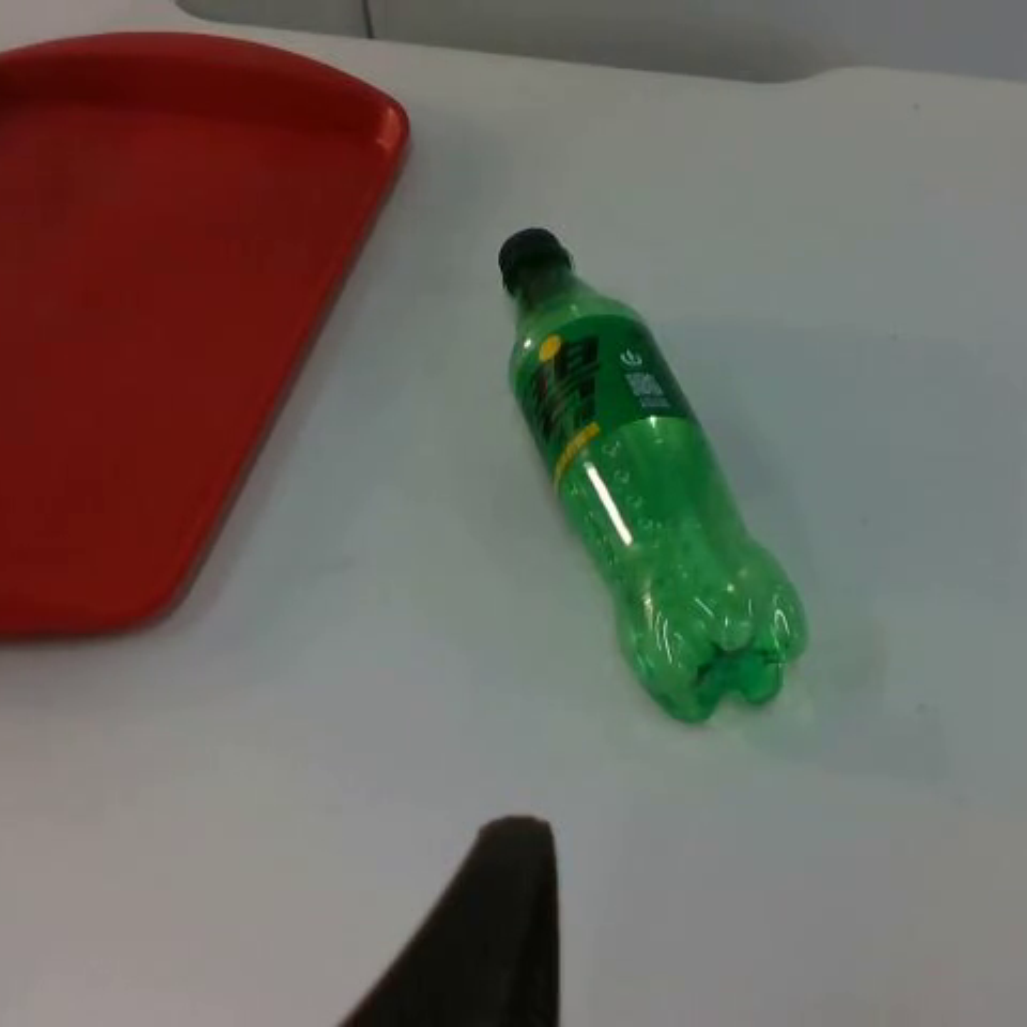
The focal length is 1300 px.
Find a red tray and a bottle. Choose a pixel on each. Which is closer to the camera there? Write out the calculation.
Red tray: pixel (157, 202), depth: about 65.0 cm
Bottle: pixel (709, 608), depth: about 43.7 cm
Depths: 43.7 < 65.0
Answer: bottle
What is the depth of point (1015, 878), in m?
0.417
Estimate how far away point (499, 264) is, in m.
0.621
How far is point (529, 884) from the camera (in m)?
0.100
